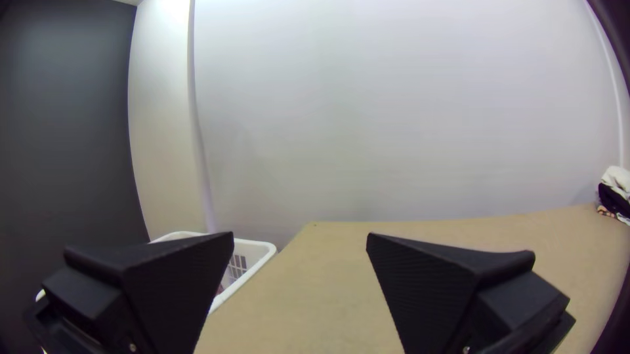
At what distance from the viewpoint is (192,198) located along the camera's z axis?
0.819 metres

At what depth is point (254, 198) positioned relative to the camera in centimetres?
73.6

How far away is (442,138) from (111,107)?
4.577ft

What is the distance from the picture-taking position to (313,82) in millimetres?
590

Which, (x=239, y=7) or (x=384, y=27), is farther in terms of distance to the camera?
(x=239, y=7)

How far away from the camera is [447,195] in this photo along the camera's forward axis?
1.727 ft

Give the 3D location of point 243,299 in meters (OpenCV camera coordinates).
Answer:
(-0.084, 0.180, 0.302)

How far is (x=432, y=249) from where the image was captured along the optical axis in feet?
0.211

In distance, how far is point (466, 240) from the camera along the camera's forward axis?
0.349 m

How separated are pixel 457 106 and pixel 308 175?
474mm

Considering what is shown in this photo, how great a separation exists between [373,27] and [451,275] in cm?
65.7

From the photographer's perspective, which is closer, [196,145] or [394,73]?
[394,73]

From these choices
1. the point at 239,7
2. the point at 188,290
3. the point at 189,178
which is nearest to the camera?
the point at 188,290

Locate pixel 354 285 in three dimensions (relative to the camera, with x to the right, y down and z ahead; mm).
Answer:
(83, 157, 309)

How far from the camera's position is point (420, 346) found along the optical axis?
0.056 metres

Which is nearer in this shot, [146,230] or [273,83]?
[273,83]

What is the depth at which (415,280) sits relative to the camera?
0.215 feet

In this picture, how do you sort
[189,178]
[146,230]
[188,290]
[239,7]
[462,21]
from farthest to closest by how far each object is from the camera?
[146,230] > [189,178] > [239,7] > [462,21] > [188,290]

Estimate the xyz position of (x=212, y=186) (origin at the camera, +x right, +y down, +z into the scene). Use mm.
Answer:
(-319, 19, 790)

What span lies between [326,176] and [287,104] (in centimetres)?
23.8

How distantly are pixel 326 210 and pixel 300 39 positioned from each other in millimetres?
517

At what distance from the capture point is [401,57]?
1.630 ft

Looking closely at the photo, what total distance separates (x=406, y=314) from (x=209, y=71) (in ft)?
2.763
